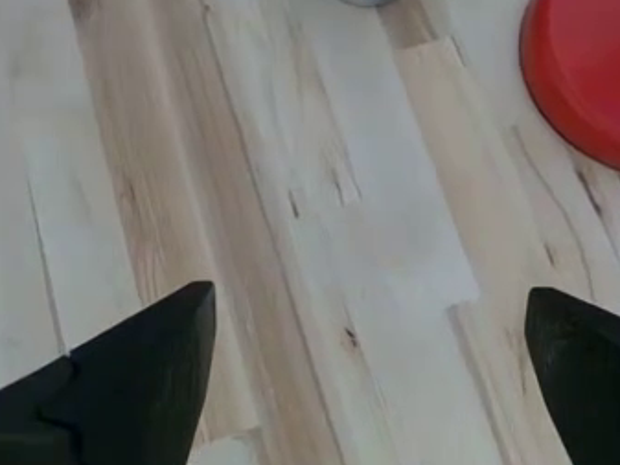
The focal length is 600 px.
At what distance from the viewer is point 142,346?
0.079m

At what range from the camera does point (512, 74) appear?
13.64 inches

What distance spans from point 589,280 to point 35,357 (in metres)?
0.300

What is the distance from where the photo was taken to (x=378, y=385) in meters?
0.314

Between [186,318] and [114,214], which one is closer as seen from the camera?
[186,318]

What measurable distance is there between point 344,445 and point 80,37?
0.276 meters

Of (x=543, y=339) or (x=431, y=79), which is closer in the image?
(x=543, y=339)

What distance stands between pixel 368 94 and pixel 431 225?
0.084 m

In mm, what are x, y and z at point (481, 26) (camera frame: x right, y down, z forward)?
(103, -124, 352)

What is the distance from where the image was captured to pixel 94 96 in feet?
1.129

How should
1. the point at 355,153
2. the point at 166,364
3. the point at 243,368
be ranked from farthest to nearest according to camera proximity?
the point at 355,153 → the point at 243,368 → the point at 166,364

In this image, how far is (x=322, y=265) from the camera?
326mm

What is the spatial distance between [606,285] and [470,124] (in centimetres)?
11.6

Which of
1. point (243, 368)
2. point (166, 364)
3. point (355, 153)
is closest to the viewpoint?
point (166, 364)

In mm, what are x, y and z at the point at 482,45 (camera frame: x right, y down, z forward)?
(103, -112, 350)

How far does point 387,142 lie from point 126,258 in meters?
0.159

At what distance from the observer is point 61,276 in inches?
12.79

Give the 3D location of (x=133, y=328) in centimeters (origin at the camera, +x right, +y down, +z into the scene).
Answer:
(-2.5, 1.3, 8.5)

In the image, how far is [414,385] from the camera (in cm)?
31.4

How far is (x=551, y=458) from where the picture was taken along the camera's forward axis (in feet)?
1.009

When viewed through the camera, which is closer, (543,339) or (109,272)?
(543,339)

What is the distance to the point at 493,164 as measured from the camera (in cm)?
33.6

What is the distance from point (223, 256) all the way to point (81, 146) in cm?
10.4
